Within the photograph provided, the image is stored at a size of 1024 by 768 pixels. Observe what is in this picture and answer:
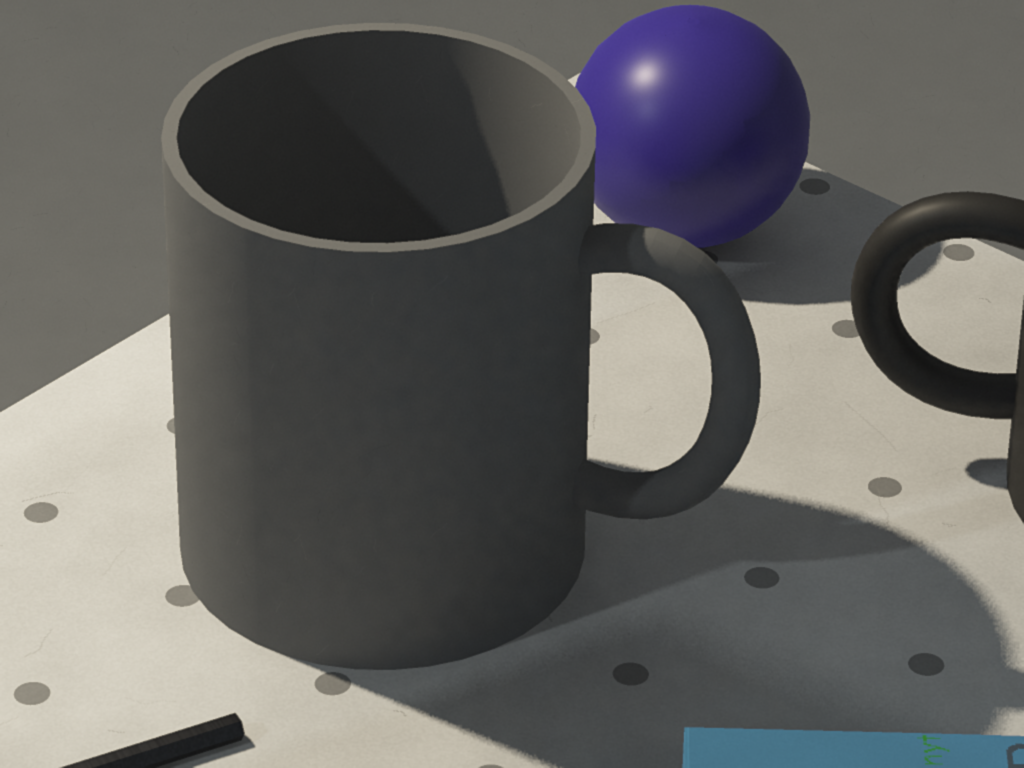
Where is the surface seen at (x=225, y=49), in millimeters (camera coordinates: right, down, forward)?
(-200, -234, 2842)

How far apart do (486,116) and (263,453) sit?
0.090m

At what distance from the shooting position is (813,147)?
108.07 inches

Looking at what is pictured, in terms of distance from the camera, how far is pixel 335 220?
2.835ft

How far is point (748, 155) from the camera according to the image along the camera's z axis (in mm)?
926

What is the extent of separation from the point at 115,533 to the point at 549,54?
78.56 inches

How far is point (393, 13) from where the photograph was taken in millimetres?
2886

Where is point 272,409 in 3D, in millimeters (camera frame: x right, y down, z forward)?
(-47, 5, 799)

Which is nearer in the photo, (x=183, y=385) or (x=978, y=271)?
(x=183, y=385)

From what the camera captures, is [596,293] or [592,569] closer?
[592,569]

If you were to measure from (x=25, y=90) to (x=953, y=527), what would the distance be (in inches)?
78.09

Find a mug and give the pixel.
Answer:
[404, 366]

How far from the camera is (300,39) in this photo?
83.6cm

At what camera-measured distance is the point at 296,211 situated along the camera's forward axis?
85.9 cm

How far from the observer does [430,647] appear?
0.828 metres

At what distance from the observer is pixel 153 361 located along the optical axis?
919 millimetres

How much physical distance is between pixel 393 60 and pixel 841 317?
5.78 inches

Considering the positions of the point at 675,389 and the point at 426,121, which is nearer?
the point at 426,121
